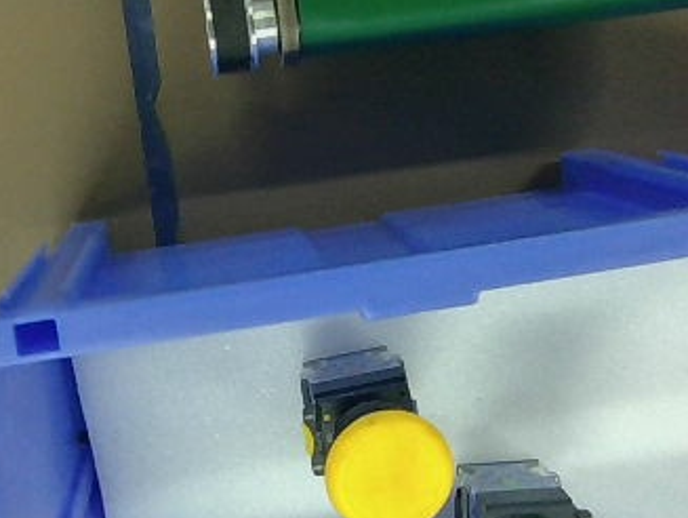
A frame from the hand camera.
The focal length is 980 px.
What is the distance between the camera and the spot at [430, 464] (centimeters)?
Approx. 30.4 cm
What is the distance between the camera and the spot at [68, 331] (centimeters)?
Approx. 23.4 cm
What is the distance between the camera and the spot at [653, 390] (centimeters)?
Approx. 38.3 cm
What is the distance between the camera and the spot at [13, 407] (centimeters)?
Approx. 27.3 cm
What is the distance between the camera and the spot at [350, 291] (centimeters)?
Approx. 24.1 cm
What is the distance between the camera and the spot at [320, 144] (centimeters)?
Approx. 37.2 cm
